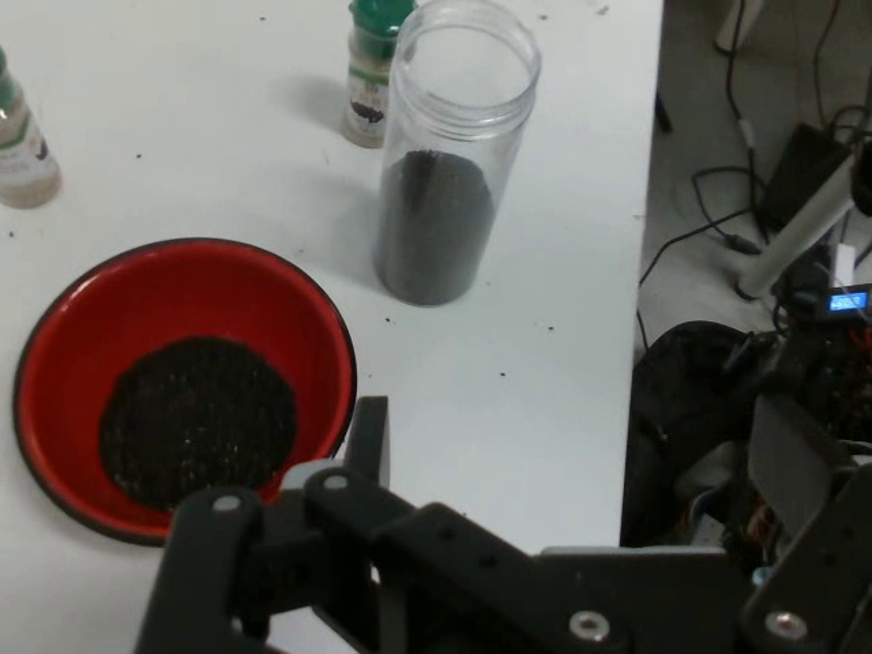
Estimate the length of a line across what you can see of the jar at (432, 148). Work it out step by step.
Physical size ~ 6.0 cm
Opposite edges: (386, 141), (512, 162)
Size in the image = sqrt((512 - 386)**2 + (162 - 141)**2) = 128 px
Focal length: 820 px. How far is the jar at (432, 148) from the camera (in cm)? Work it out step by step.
Distance from the camera = focal length * physical size / size in the image = 820 * 6.0 / 128 = 38.4 cm
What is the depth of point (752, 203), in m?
1.236
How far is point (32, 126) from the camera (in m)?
0.451
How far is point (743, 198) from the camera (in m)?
1.239
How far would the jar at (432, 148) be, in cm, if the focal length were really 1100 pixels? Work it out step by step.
Distance from the camera = focal length * physical size / size in the image = 1100 * 6.0 / 128 = 51.6 cm
